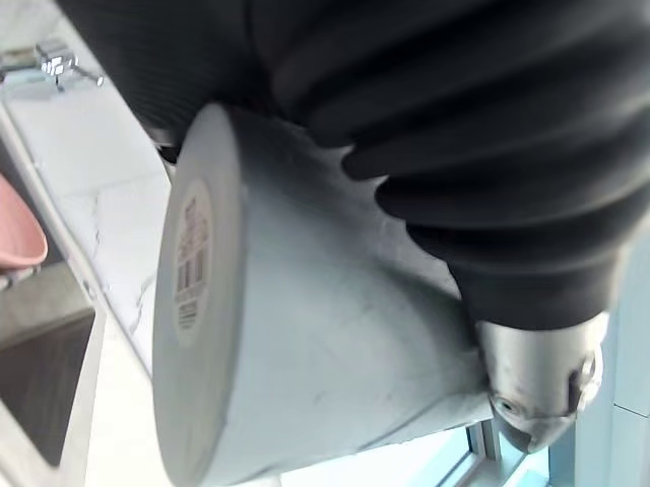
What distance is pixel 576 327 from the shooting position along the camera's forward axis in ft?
0.23

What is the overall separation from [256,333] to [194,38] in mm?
62

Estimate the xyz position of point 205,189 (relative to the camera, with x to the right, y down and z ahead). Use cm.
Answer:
(-3.2, -1.6, 7.7)

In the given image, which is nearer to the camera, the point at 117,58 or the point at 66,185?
the point at 117,58

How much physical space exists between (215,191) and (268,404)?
4.8cm

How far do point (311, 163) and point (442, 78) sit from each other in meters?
0.03

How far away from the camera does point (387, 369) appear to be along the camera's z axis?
0.08 metres

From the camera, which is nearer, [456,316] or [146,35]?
[146,35]

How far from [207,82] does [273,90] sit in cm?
2.0

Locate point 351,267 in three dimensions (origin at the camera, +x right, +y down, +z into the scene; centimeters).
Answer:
(0.4, 0.4, 7.4)

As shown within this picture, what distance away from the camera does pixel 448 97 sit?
4.9cm

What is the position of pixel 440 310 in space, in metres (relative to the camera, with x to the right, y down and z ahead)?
(0.030, 0.016, 0.087)

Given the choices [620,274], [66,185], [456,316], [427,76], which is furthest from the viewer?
[66,185]

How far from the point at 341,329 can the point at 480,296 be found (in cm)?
3.5

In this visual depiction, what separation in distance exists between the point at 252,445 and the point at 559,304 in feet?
0.24

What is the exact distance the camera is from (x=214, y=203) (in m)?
0.07

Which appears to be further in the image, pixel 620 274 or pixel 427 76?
pixel 620 274

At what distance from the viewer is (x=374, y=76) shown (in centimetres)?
5.1

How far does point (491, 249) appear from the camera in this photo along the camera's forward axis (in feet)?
0.21

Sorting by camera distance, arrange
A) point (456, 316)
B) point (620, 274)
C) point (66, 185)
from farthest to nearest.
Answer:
point (66, 185) > point (456, 316) > point (620, 274)

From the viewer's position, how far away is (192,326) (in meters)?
0.08

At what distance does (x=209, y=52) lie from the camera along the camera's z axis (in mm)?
66

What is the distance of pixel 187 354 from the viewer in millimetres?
79
